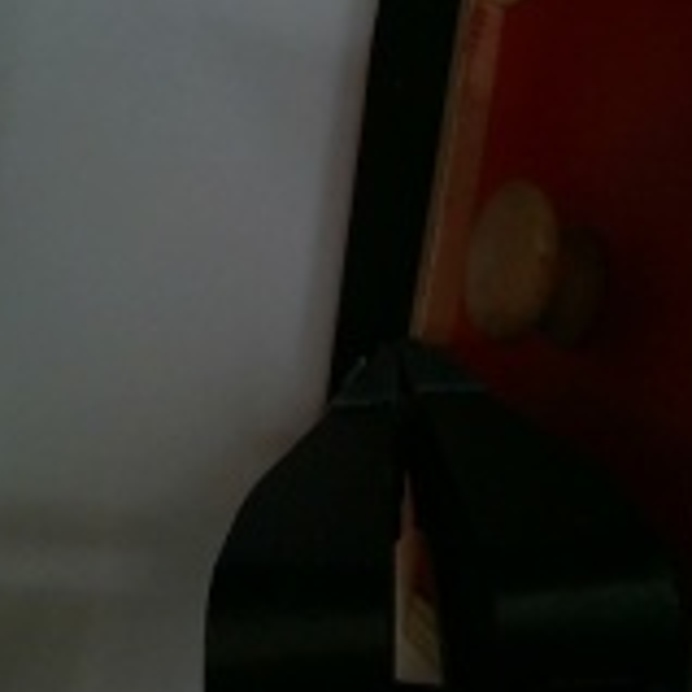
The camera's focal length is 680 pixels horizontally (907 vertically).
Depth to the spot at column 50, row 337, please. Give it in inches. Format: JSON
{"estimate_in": 6.5}
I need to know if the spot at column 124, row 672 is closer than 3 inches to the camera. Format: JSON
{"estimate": false}
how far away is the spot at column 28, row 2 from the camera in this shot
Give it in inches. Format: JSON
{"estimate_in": 6.3}
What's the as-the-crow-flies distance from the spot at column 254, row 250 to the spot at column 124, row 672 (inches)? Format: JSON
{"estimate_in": 3.4}
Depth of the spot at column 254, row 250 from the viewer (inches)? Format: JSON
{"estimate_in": 7.1}
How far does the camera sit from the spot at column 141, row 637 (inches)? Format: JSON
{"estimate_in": 6.8}
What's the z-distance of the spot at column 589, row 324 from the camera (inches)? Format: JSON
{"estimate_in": 5.4}
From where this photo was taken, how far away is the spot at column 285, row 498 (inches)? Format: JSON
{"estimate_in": 3.4}
